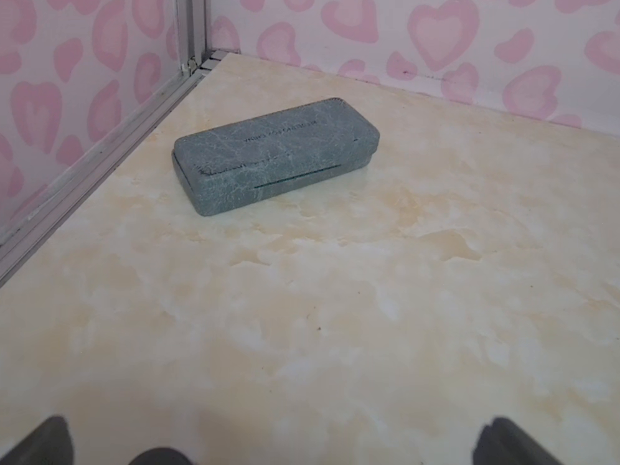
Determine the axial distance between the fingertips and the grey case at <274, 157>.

about 22.8 centimetres

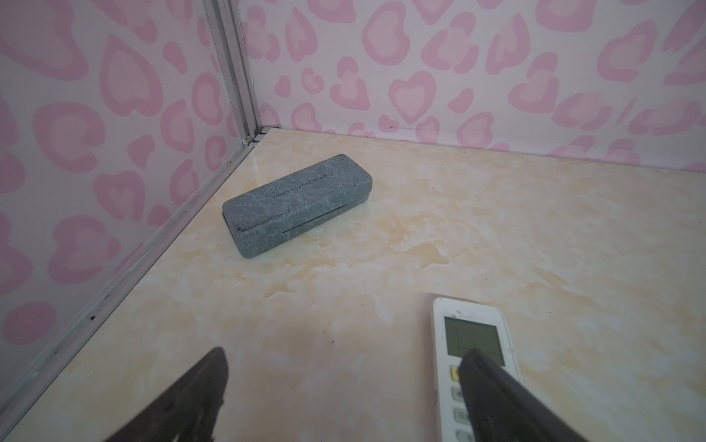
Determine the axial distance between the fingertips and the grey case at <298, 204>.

about 17.0 centimetres

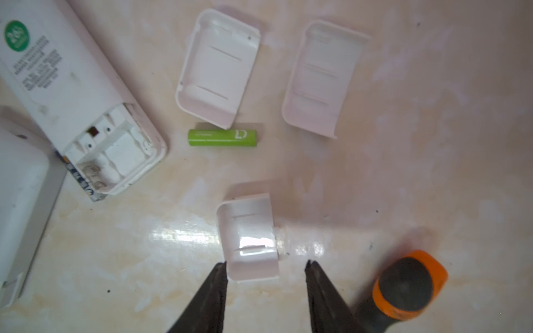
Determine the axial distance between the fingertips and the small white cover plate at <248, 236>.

about 3.8 centimetres

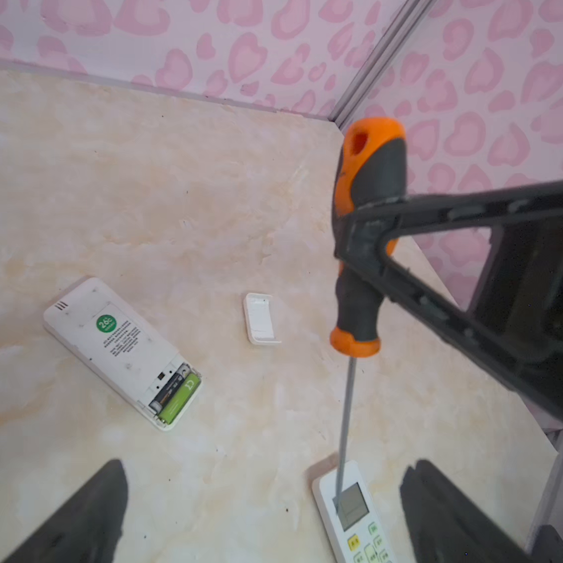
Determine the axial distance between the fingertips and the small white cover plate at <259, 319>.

about 25.1 centimetres

